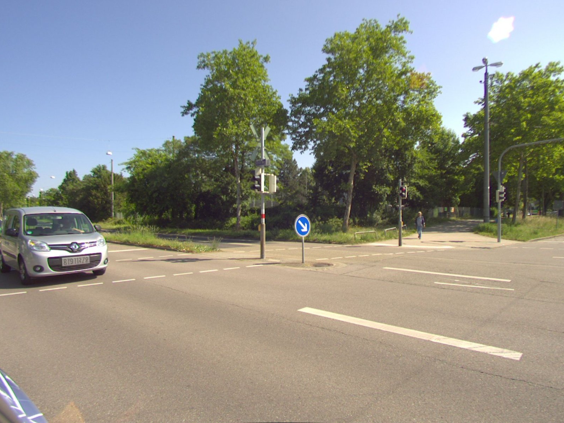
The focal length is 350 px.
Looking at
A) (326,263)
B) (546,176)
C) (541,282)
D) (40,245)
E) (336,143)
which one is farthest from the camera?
(546,176)

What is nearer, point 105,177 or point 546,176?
point 546,176

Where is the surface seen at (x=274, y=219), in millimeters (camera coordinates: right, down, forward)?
(-650, 666, 31927)

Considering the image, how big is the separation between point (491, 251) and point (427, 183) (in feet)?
71.4

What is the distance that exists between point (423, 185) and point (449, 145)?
8.00 metres

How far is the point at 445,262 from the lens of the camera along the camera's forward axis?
1072 cm

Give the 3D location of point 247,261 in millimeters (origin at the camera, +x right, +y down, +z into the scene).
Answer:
(-1124, 1552, 11365)

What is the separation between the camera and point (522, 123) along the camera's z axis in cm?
2571

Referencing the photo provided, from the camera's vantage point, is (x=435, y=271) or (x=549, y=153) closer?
(x=435, y=271)

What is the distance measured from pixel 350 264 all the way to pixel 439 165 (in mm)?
34004

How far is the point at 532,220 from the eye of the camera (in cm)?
3182

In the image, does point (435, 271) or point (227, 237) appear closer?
point (435, 271)

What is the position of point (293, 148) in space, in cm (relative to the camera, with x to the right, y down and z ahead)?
(78, -423, 2426)

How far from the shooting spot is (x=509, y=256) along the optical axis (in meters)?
12.4

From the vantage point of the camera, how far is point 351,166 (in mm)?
28330

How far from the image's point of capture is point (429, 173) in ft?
119

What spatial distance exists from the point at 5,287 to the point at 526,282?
1131 centimetres

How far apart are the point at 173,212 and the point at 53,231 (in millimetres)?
33905

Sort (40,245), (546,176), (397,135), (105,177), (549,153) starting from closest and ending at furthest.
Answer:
(40,245), (397,135), (549,153), (546,176), (105,177)

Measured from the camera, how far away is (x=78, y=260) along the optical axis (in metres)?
8.68

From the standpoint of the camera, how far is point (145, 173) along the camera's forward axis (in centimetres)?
3422

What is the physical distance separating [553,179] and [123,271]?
165ft

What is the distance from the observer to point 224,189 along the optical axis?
33.4 m
